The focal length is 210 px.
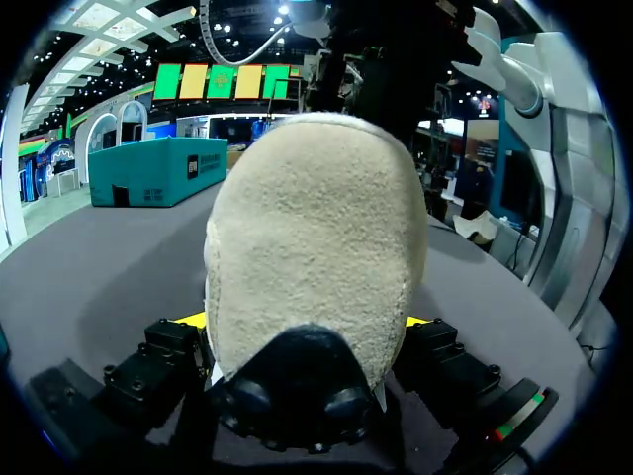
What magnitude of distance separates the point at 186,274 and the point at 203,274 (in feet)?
0.058

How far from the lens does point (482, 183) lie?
296.7 centimetres

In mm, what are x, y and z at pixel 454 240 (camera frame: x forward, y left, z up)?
(328, -274, -8)

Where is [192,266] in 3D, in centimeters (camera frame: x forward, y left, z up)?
(18.6, 11.8, -3.0)

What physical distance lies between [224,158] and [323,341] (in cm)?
69.4

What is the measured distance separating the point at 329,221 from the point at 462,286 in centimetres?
23.0

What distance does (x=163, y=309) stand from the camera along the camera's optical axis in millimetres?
126

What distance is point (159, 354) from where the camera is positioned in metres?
0.049

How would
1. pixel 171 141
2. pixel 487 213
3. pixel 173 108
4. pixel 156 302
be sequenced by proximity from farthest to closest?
1. pixel 173 108
2. pixel 487 213
3. pixel 171 141
4. pixel 156 302

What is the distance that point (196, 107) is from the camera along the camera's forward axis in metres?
3.765

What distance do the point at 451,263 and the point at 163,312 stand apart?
1.088 feet

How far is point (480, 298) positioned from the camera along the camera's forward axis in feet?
0.554

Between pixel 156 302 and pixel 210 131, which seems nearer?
pixel 156 302

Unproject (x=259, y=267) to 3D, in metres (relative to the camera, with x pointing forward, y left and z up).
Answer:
(0.054, 0.013, -0.008)

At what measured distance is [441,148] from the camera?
86.35 inches

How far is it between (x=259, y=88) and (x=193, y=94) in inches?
64.94

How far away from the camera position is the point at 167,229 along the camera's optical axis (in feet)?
0.846

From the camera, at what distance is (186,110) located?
12.218ft

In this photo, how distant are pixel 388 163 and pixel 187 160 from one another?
1.523 ft

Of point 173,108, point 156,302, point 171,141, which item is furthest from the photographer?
point 173,108

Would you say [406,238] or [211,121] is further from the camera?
[211,121]

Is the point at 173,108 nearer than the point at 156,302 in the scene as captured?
No

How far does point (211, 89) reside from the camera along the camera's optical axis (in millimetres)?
3655
